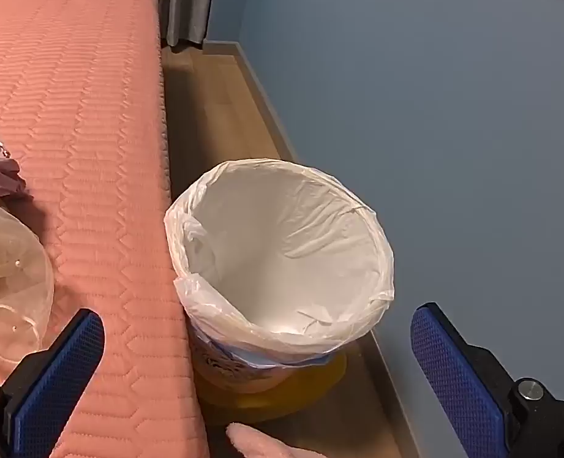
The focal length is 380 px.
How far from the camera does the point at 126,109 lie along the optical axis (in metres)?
0.51

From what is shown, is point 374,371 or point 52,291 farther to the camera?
point 374,371

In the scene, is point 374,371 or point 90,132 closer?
point 90,132

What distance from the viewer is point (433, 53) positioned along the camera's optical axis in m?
0.62

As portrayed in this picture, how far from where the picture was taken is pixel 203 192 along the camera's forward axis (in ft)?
1.35

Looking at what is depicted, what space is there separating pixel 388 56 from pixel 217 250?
0.57 metres

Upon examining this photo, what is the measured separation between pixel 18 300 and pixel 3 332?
3.9 centimetres

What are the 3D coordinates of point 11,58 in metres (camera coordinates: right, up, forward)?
(-0.515, 0.320, 0.532)

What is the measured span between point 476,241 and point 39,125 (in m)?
0.71

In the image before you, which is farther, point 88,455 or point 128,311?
point 128,311

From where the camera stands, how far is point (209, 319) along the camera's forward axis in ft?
1.05

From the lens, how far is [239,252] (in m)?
0.57

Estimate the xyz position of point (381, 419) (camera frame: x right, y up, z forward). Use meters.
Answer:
(0.241, -0.454, 0.798)

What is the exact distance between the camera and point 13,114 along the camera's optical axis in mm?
439

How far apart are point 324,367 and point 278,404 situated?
0.09 meters

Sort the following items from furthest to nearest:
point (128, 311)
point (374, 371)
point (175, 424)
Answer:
point (374, 371), point (128, 311), point (175, 424)

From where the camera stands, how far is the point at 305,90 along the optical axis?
3.772 feet

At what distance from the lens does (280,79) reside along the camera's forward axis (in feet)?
4.35

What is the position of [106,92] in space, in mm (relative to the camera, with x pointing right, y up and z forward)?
(-277, 214, 525)

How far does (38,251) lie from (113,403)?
0.14 meters

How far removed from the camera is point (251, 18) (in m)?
1.54

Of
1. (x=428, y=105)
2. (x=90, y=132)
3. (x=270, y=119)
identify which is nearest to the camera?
(x=90, y=132)

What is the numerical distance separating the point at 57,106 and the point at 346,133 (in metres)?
0.70
